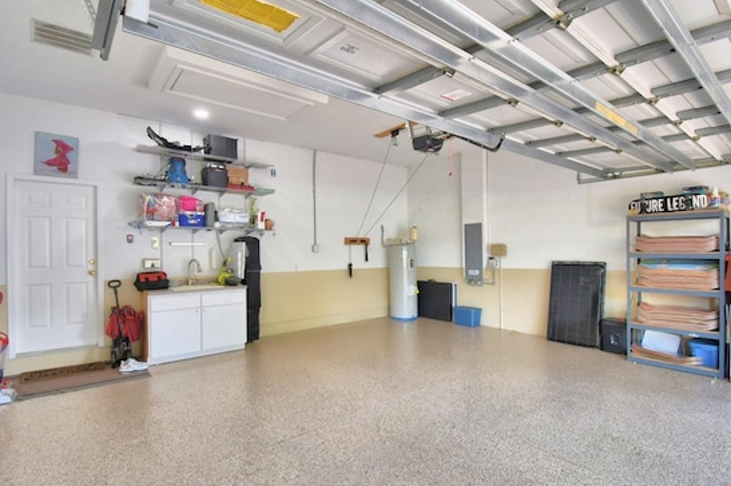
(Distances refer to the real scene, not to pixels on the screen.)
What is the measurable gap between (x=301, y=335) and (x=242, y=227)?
1.93 m

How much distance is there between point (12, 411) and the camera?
3.43 metres

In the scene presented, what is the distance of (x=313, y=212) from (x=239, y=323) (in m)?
2.35

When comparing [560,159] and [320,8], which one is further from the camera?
[560,159]

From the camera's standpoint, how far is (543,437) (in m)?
2.77

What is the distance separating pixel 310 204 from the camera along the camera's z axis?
22.6ft

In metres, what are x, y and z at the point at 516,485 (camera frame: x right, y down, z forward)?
(0.86, 1.39, 2.21)

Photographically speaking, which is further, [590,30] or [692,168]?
[692,168]

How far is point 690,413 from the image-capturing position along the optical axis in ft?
10.3

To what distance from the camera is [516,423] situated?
9.79ft

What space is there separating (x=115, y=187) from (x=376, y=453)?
4.57 metres

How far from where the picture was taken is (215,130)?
226 inches

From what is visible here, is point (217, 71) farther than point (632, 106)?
Yes

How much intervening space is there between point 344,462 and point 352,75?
2473 millimetres

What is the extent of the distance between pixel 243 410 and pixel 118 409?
1119 millimetres

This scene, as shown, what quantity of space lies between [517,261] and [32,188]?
259 inches

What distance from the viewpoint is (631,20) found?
1.98 m

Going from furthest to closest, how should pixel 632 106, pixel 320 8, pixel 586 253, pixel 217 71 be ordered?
pixel 586 253 → pixel 217 71 → pixel 632 106 → pixel 320 8

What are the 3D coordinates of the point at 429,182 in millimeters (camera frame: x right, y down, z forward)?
(1283, -1206, 7860)

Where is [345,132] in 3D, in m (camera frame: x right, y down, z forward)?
(-0.29, -1.59, 5.75)

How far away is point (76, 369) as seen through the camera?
4.60 meters

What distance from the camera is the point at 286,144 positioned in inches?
257

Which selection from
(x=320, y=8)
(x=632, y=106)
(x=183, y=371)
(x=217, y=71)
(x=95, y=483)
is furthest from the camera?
(x=183, y=371)
